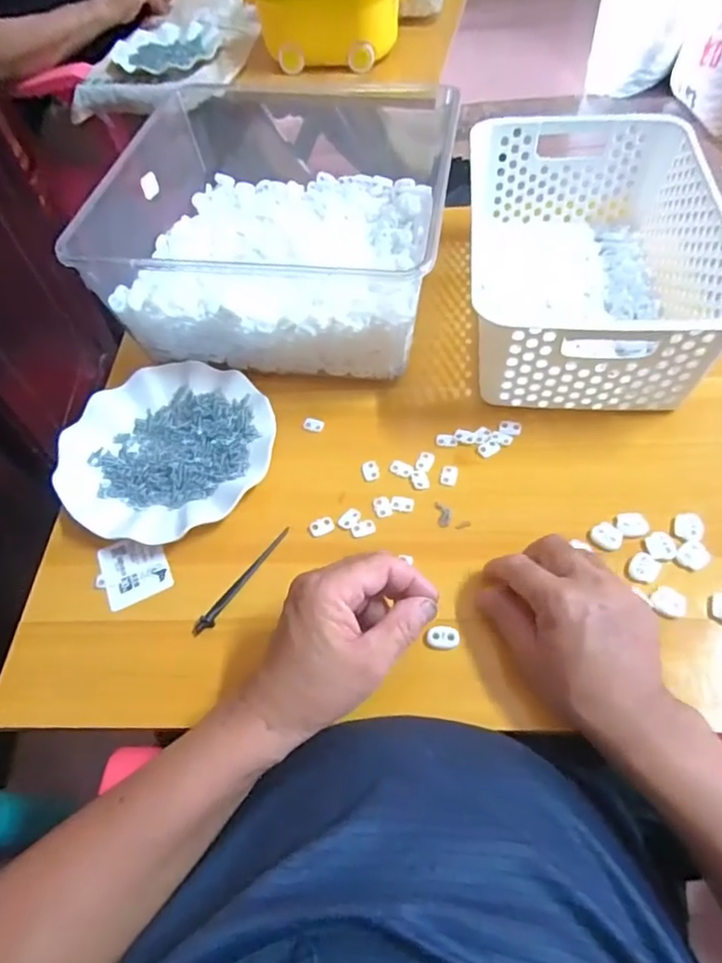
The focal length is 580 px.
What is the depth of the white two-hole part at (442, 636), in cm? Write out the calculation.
Edges: (425, 638), (460, 638)
Actual span across the view ≈ 2.5 cm
Apparent span = 460 - 425 = 35 px
Distance = focal length × actual span / apparent span = 580 × 2.5 / 35 = 41.4 cm
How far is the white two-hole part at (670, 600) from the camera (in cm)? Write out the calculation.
Edges: (649, 602), (687, 602)
Actual span across the view ≈ 2.6 cm
Apparent span = 687 - 649 = 38 px
Distance = focal length × actual span / apparent span = 580 × 2.6 / 38 = 39.7 cm
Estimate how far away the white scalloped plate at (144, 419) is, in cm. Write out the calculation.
Edges: (57, 453), (271, 453)
Actual span across the view ≈ 18.6 cm
Apparent span = 271 - 57 = 214 px
Distance = focal length × actual span / apparent span = 580 × 18.6 / 214 = 50.4 cm
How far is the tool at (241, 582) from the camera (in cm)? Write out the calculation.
Edges: (288, 531), (192, 633)
Actual span across the view ≈ 10.6 cm
Apparent span = √((288 - 192)² + (633 - 531)²) = 140 px
Distance = focal length × actual span / apparent span = 580 × 10.6 / 140 = 43.9 cm
